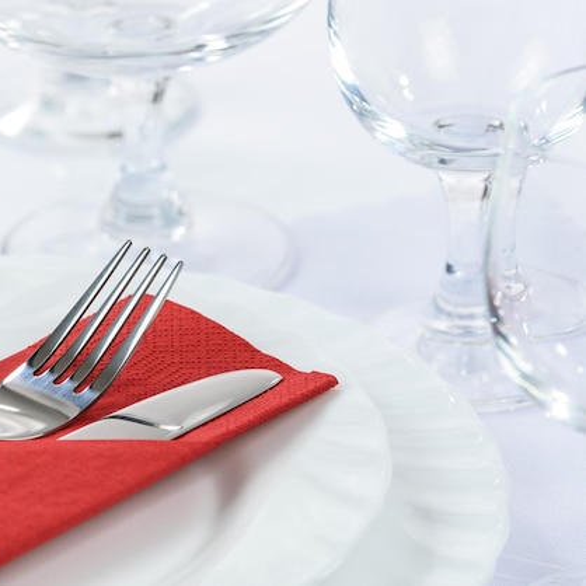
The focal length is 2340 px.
**Please tell me the depth of the clear glassware at (66, 110) as seen from the camera. In centimeters, please. Return JSON.**
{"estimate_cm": 84.2}

**Please tell me the depth of the fork tine at (132, 335) as seen from the camera. In centimeters, please. Return JSON.**
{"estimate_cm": 56.3}

**Please tell me the depth of the knife as seen from the camera. In centimeters, please. Return JSON.**
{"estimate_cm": 53.5}

